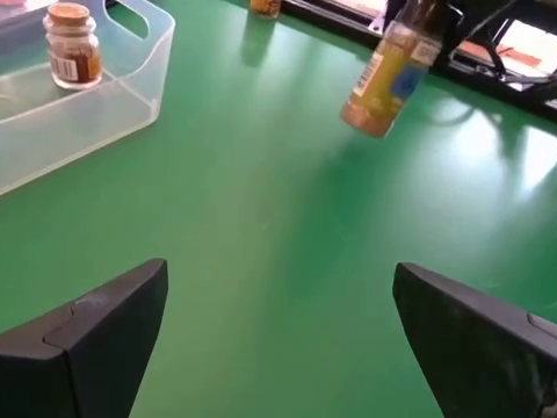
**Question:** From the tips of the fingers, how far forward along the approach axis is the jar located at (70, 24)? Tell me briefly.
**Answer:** Roughly 22.2 cm.

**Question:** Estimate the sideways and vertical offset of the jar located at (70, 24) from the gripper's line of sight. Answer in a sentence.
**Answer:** The move is 14.2 cm to the left and 9.4 cm up.

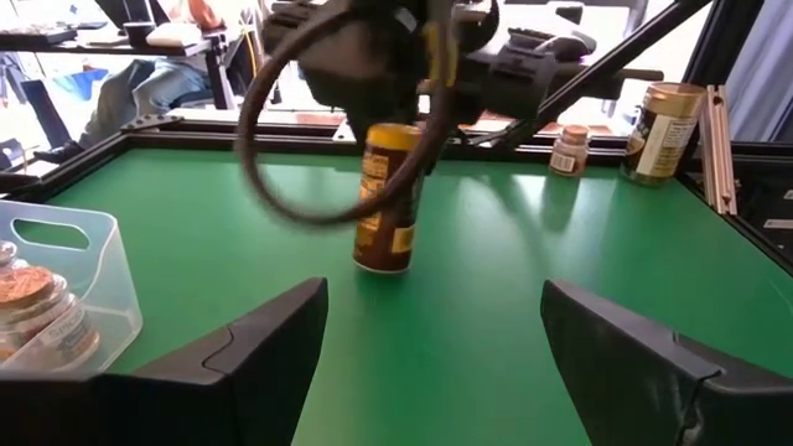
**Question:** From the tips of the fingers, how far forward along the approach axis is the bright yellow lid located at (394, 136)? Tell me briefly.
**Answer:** Roughly 17.8 cm.

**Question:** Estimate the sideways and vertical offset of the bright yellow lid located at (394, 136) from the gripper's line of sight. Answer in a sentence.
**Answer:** The move is 1.5 cm to the left and 2.1 cm up.

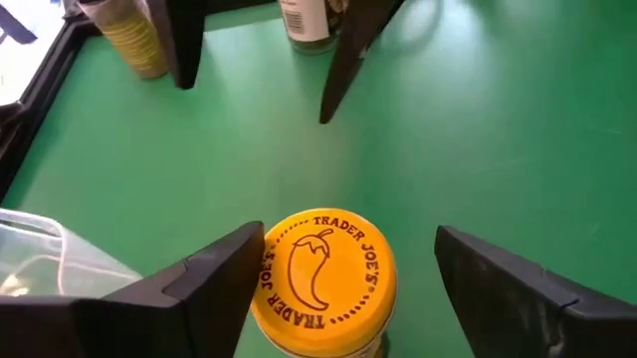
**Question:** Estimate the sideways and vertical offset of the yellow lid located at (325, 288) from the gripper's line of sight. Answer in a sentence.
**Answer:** The move is 0.9 cm to the left and 0.6 cm down.

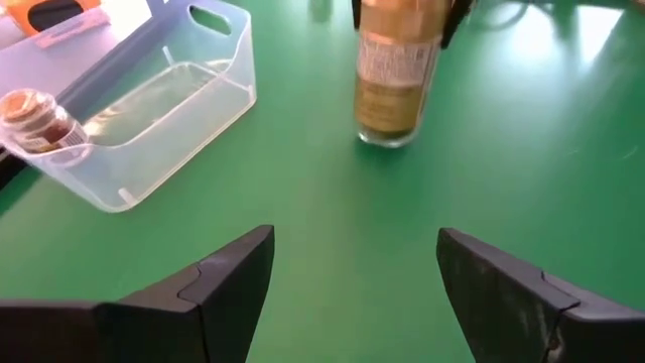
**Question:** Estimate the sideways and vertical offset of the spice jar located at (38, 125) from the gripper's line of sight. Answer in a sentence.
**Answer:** The move is 22.9 cm to the left and 1.4 cm up.

